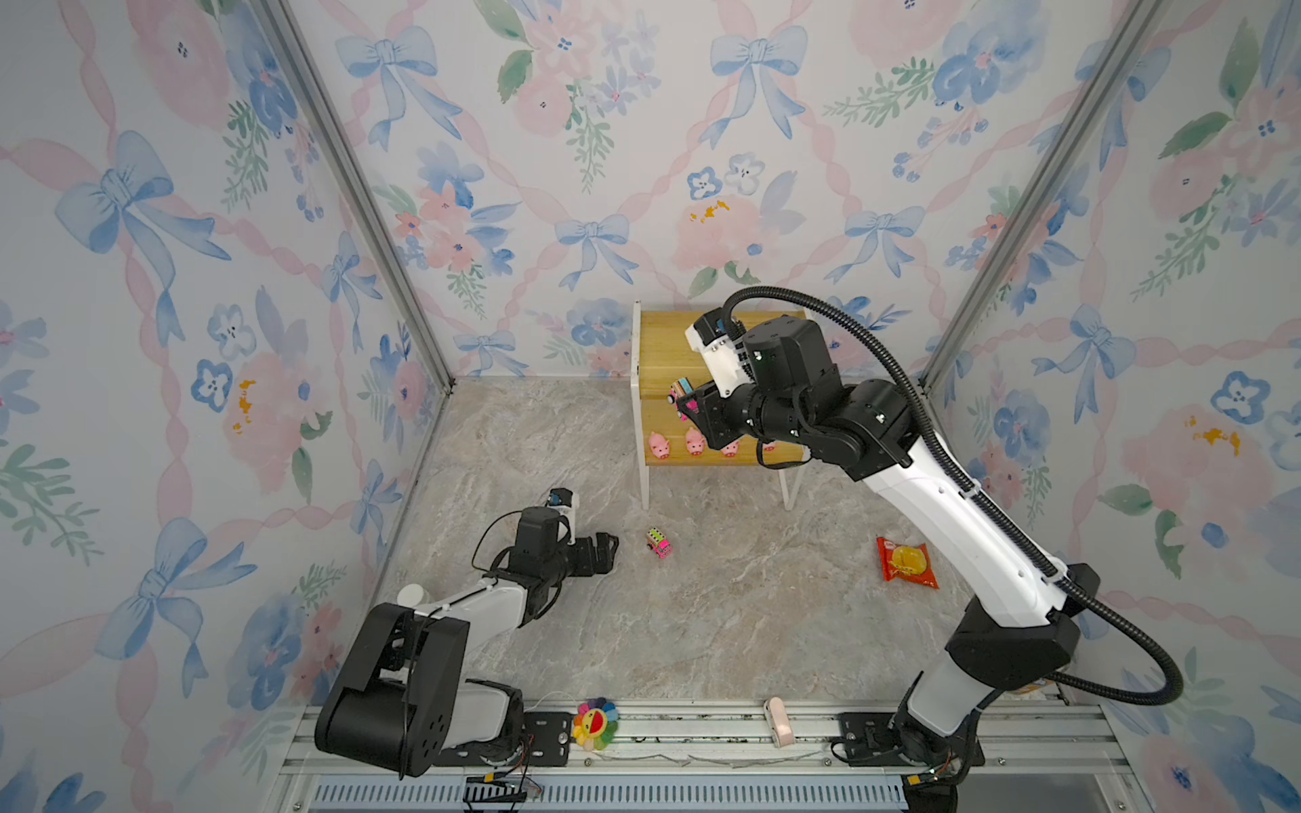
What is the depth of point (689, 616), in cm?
87.7
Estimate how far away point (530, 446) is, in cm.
110.6
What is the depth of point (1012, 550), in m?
0.422
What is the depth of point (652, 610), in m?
0.883
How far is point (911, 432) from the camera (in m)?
0.436
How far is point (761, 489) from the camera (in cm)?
103.6
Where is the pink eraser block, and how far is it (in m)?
(785, 733), 0.744 m
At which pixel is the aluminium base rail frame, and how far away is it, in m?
(578, 758), 0.743 m
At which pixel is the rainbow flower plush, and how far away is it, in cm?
(596, 721), 76.6 cm
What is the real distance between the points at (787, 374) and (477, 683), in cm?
56.4
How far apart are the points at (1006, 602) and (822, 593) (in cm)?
49.0
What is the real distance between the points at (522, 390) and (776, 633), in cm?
77.1
